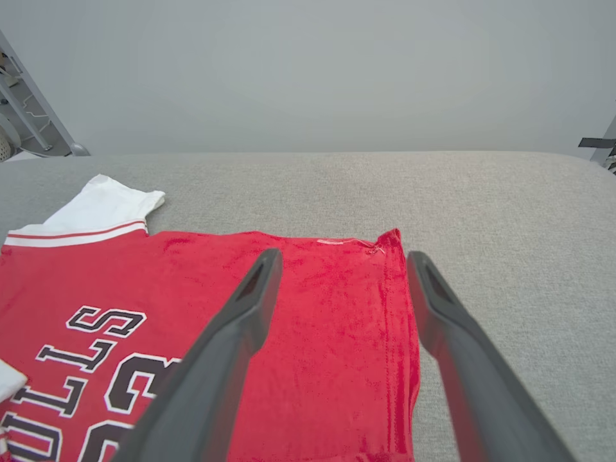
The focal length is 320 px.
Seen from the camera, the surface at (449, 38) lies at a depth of 44.4 centimeters.
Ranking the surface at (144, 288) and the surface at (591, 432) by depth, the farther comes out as the surface at (144, 288).
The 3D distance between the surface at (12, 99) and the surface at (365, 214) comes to 146.7 centimeters.
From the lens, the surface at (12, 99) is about 115.7 centimeters away.
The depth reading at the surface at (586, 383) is 19.9 centimeters.
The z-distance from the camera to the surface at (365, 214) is 32.5 centimeters.
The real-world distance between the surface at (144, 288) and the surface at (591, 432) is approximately 34.8 centimeters.
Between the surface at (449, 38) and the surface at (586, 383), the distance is 46.1 centimeters.
